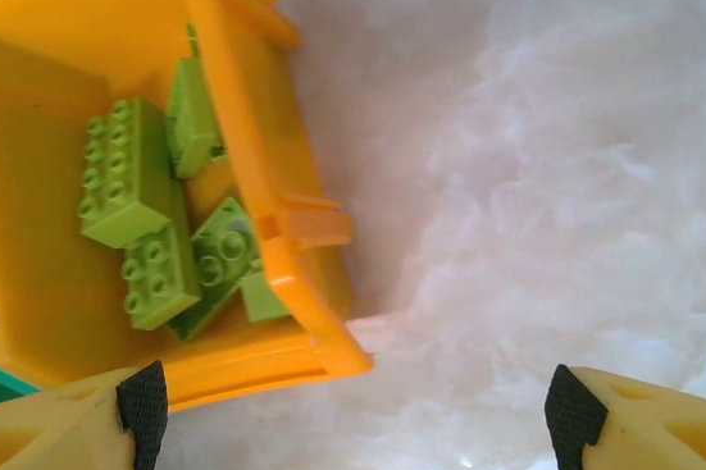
Along the approach axis, how far is the lime green lego at pixel (127, 181) ahead of the jaws (metres)? Roughly is fine. Reply in plain English.
Still 0.12 meters.
Along the approach axis, how far is the orange bin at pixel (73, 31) ahead of the jaws (metres)? Roughly is fine. Reply in plain English.
Still 0.16 meters.
to point at the orange bin how must the gripper move in left right and up down
I need it in metres. Roughly is fine. Reply in plain English.
Jog 0.12 meters to the left and 0.05 meters up.
Looking at the image, is the lime green lego at pixel (127, 181) situated on the gripper's left or right? Reply in plain English.
Left, as far as I can tell.
